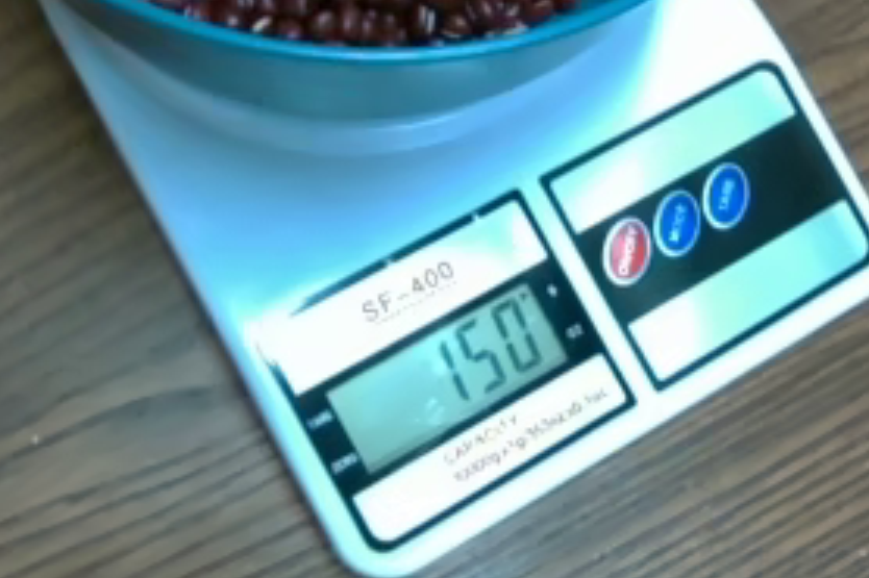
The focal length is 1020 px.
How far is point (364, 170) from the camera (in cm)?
22.6
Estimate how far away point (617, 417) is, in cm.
22.8
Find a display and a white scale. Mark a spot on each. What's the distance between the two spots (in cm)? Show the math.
Display: at (486, 354), depth ~ 22.5 cm
White scale: at (507, 273), depth ~ 22.8 cm
Gap in the image plane ~ 1.9 cm
Depth gap = 22.8 - 22.5 = 0.3 cm
Distance = sqrt(gap in the image plane**2 + depth gap**2) = sqrt(1.9**2 + 0.3**2) = 1.9 cm
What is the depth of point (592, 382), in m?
0.23
